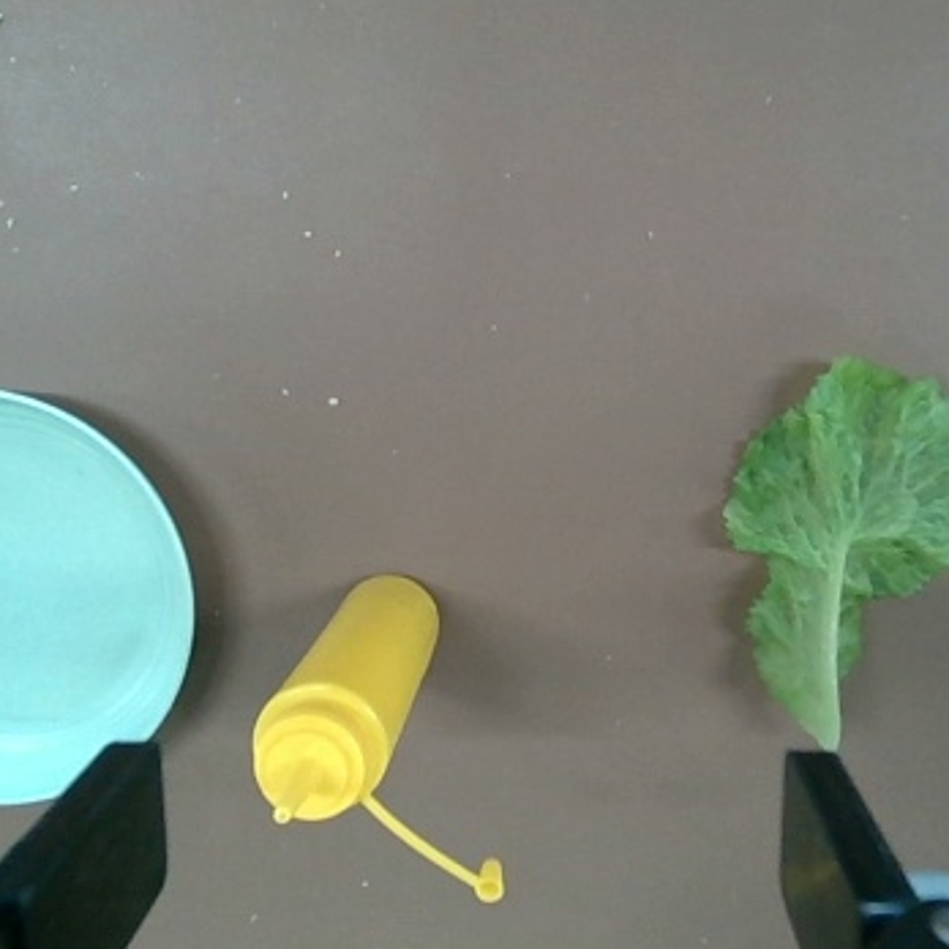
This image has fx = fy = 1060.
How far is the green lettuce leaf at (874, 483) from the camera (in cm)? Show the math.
True span ≈ 14.1 cm
Endpoints: (756, 642), (943, 393)
Apparent span = √((943 − 756)² + (642 − 393)²) = 311 px
Distance = focal length × true span / apparent span = 1060 × 14.1 / 311 = 48.1 cm
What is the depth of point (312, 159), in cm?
47.4
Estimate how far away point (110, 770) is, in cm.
13.7
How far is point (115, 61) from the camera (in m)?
0.47
